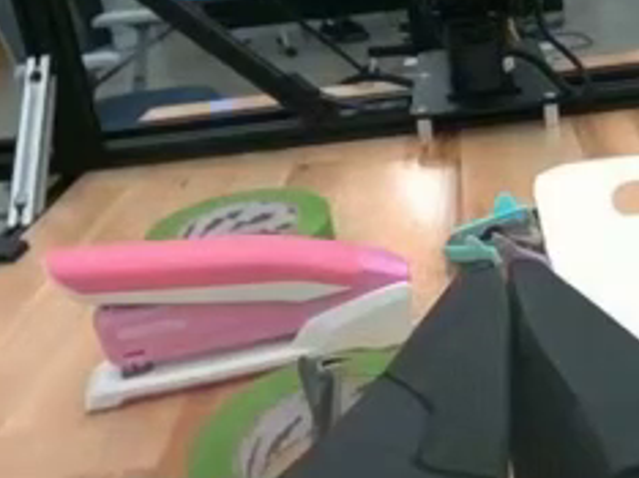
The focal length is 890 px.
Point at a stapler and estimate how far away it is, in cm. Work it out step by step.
Position in the image: (225, 307)
Edges: (94, 327), (400, 259)
Apparent size = √((400 - 94)² + (327 - 259)²) = 313 px
Physical size ≈ 15.0 cm
Distance from the camera = focal length × physical size / apparent size = 890 × 15.0 / 313 = 42.7 cm
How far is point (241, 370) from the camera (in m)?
0.436
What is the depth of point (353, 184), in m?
0.674
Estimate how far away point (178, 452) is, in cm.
39.4
